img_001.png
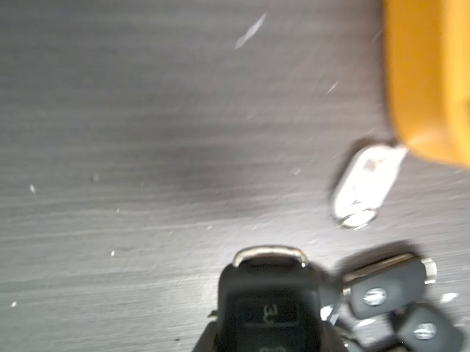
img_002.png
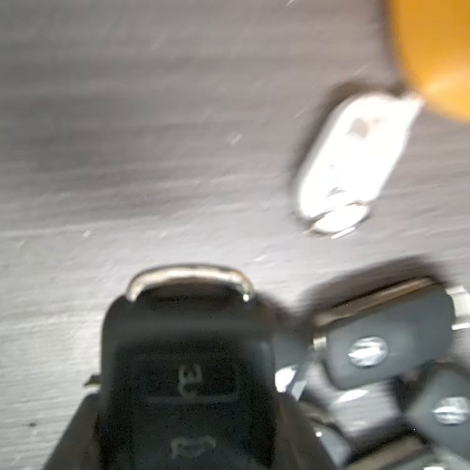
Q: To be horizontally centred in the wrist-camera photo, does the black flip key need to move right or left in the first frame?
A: Left
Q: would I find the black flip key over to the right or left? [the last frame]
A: Right
